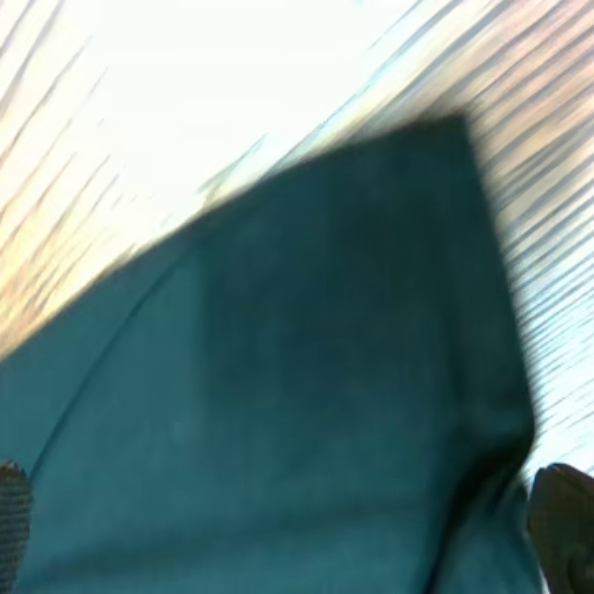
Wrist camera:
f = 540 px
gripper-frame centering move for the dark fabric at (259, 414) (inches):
left: 0.3 and down: 2.1
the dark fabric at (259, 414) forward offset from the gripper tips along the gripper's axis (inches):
3.6
